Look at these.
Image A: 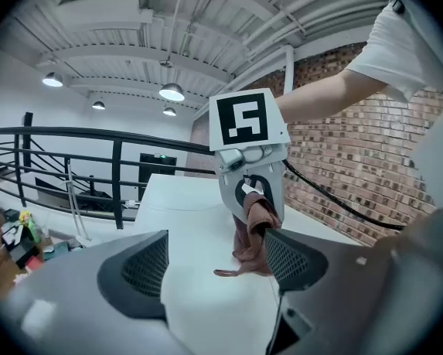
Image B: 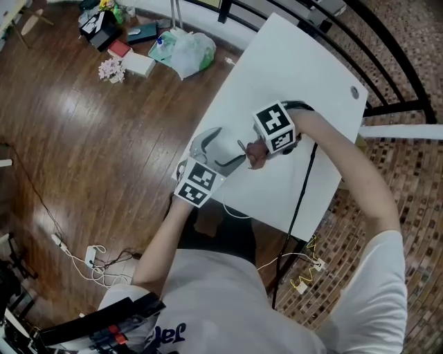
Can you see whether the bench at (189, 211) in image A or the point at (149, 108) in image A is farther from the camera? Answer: the point at (149, 108) in image A
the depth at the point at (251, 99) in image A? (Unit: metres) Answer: 0.12 m
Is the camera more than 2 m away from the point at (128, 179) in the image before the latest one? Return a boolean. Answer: true
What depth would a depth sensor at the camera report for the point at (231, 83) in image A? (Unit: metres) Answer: 2.14 m
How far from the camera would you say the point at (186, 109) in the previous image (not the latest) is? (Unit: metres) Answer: 5.09 m
